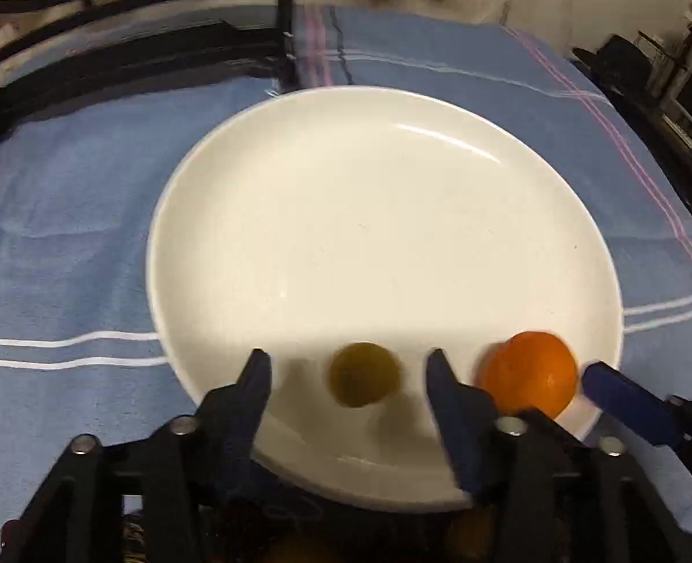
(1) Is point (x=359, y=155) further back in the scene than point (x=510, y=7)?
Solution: No.
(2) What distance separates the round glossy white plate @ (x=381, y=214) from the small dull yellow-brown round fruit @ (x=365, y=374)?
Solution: The vector from the round glossy white plate @ (x=381, y=214) to the small dull yellow-brown round fruit @ (x=365, y=374) has a length of 9.6 cm.
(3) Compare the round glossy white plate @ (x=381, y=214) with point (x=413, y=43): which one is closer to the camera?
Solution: Checking the round glossy white plate @ (x=381, y=214) against point (x=413, y=43), the one with less depth is the round glossy white plate @ (x=381, y=214).
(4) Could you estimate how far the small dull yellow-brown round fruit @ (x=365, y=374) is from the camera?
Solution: The distance from the camera to the small dull yellow-brown round fruit @ (x=365, y=374) is 15.1 cm.
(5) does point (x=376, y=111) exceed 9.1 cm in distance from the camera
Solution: Yes.
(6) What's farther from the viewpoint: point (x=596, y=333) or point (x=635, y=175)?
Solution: Checking point (x=596, y=333) against point (x=635, y=175), the farther from the camera turns out to be point (x=635, y=175).
